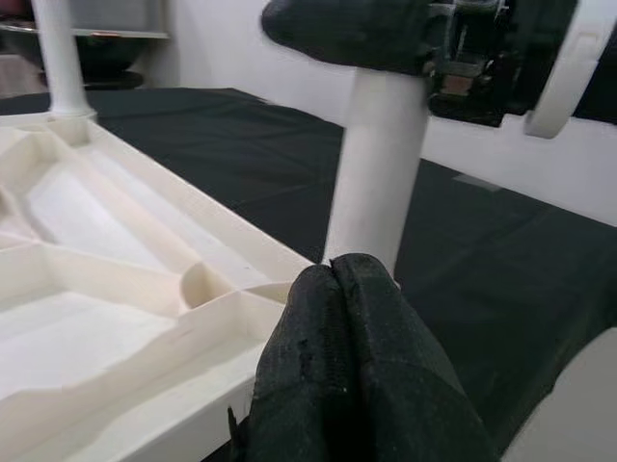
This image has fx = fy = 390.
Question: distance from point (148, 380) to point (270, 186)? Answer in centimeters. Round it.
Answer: Just about 35 centimeters.

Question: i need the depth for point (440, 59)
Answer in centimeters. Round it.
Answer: The depth is 14 centimeters.

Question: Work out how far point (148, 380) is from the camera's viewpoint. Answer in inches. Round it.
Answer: Depth: 6 inches.

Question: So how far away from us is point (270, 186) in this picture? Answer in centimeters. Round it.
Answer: Its depth is about 49 centimeters.

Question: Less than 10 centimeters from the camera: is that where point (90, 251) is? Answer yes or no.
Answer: no

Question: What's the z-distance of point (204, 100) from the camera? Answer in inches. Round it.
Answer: 34 inches or so.

